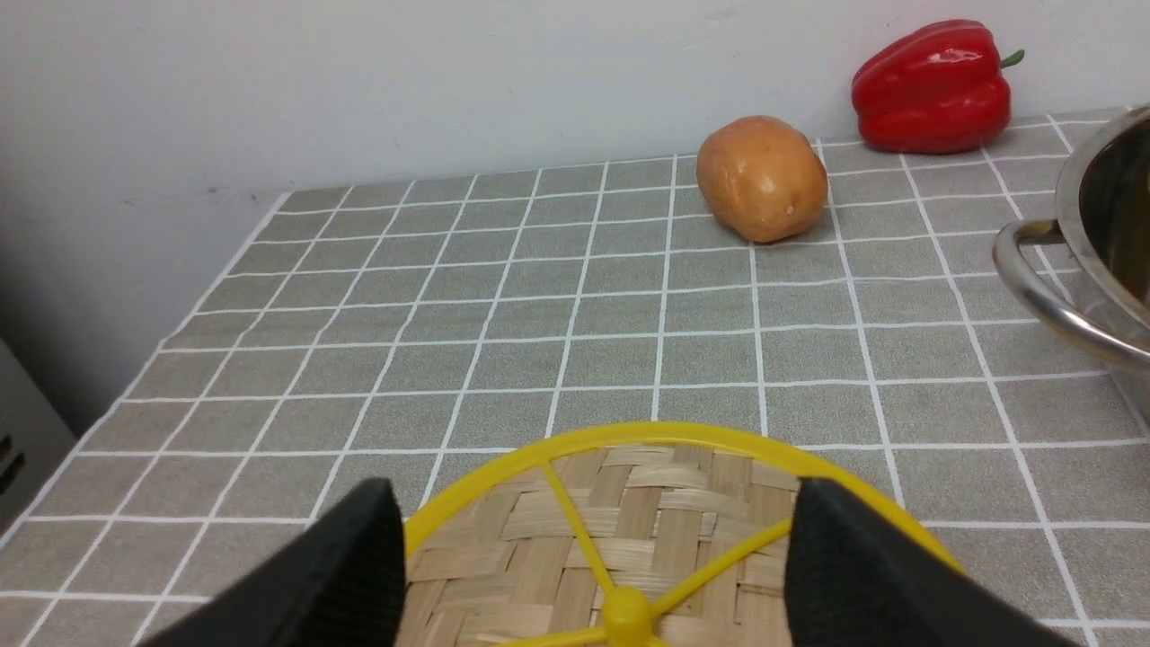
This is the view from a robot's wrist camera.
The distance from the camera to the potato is 44.5 centimeters.
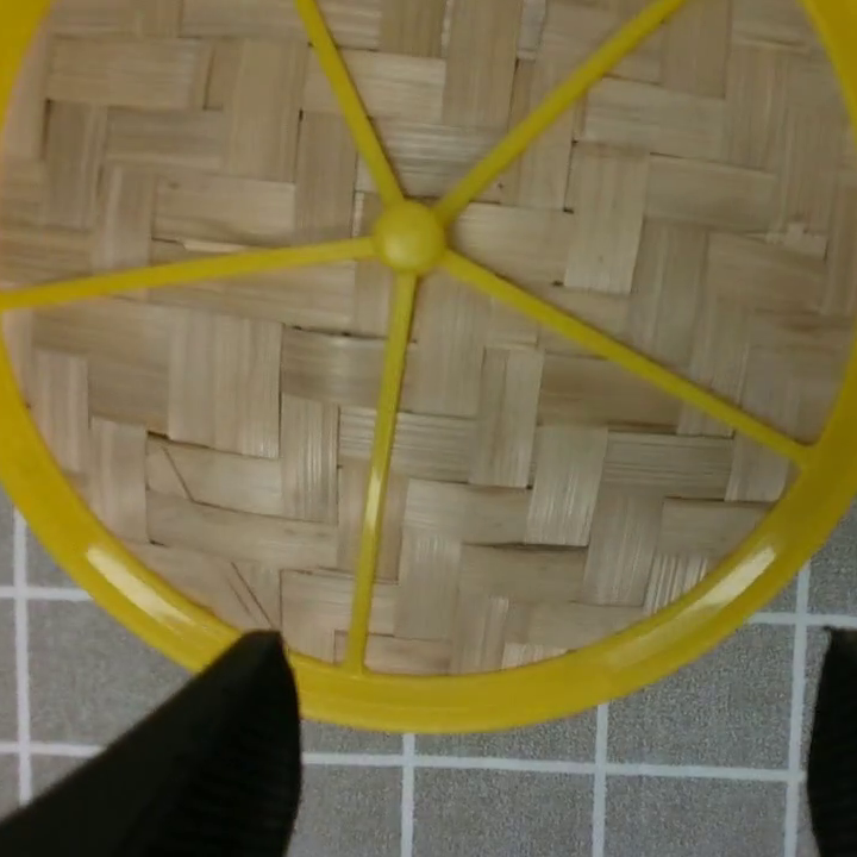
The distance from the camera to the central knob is 19.8 centimeters.
